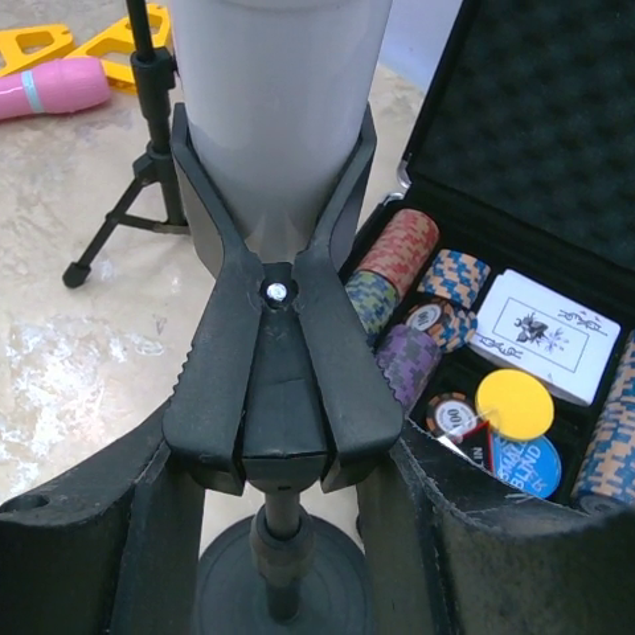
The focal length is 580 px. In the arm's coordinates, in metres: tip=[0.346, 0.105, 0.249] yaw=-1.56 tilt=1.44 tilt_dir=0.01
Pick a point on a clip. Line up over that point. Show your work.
Clip: pixel (282, 356)
Spot straight below the gripper: (279, 426)
Error right in the image: about 0.000 m
Error up in the image: about -0.001 m
Image right, in the arm's axes = (cos(yaw), sin(yaw)) = (cos(-1.56), sin(-1.56)) = (0.011, -1.000)
Image up, in the arm's axes = (-sin(yaw), cos(yaw)) = (1.000, 0.011)
Move = error right * image right + error up * image up = 0.000 * (0.011, -1.000) + (-0.001) * (1.000, 0.011) = (-0.001, 0.000) m
Target = tip + move = (0.346, 0.105) + (-0.001, 0.000) = (0.345, 0.105) m
Distance to move = sqrt((-0.001)^2 + 0.000^2) = 0.001 m
Already lined up (within 0.02 m)? 0.001 < 0.02, so yes
